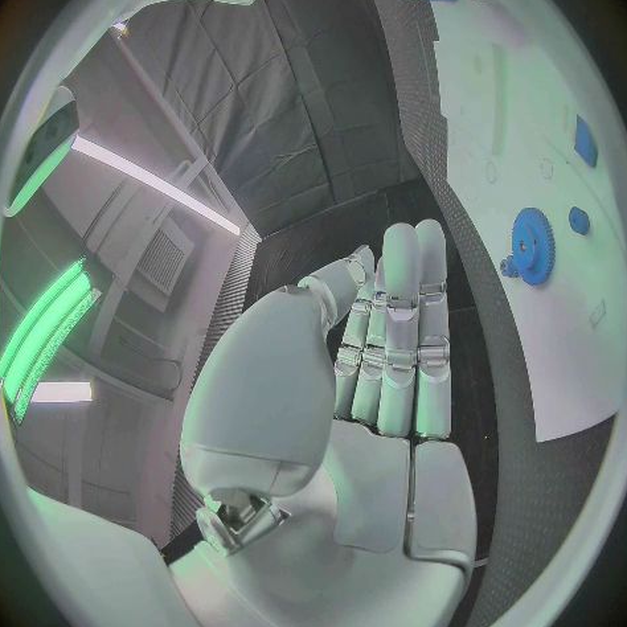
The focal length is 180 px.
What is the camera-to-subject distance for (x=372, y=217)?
3.168 ft

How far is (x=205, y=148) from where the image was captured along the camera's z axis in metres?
0.909

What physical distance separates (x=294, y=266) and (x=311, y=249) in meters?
0.141

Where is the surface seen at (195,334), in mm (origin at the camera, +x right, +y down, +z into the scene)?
(-1061, 145, 1401)

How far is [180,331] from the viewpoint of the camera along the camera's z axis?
4.576ft

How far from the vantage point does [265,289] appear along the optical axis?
1175 millimetres

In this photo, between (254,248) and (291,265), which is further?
(254,248)

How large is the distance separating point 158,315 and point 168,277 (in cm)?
31.8

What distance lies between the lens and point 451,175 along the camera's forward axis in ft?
0.777

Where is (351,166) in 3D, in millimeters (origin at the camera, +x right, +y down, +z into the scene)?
(230, -727, 949)

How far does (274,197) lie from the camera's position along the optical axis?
1.190 meters

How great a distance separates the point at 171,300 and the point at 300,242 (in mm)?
1380

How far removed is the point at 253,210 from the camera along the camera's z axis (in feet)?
4.217

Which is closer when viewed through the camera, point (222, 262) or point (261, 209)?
point (261, 209)

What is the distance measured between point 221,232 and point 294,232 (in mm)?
1191

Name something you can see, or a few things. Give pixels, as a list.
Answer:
- gear [533, 244]

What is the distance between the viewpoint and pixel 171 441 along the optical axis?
1.096 meters

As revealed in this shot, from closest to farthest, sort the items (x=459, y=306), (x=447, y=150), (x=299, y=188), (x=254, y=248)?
(x=447, y=150) → (x=459, y=306) → (x=299, y=188) → (x=254, y=248)
